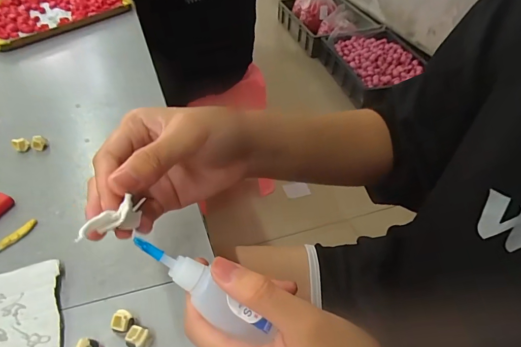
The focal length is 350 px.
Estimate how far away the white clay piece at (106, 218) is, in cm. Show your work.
Edge pixels: (78, 241), (142, 197)
Physical size ≈ 4.0 cm
Apparent size = √((142 − 78)² + (241 − 197)²) = 78 px
Distance = focal length × physical size ÷ apparent size = 350 × 4.0 ÷ 78 = 17.9 cm
